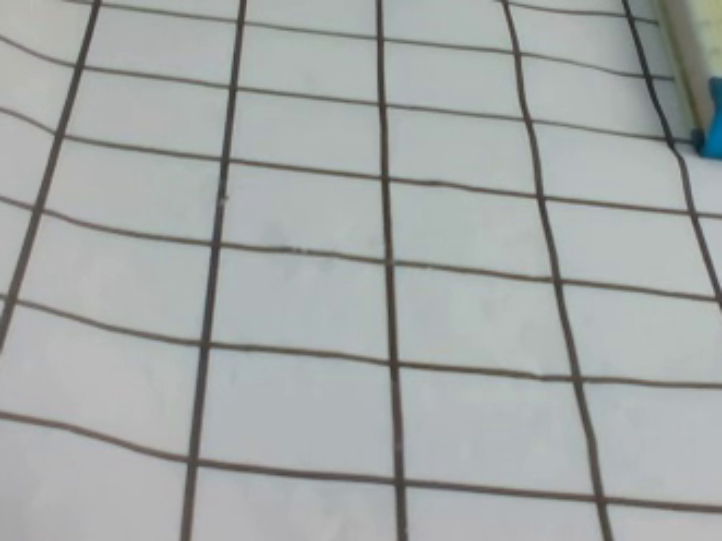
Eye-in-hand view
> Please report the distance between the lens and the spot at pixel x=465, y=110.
About 425 millimeters
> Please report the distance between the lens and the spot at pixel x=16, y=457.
About 288 millimeters
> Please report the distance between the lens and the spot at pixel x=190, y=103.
About 403 millimeters
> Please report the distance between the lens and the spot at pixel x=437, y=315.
About 349 millimeters
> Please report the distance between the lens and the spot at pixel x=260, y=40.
About 436 millimeters
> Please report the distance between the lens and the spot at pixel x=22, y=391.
About 303 millimeters
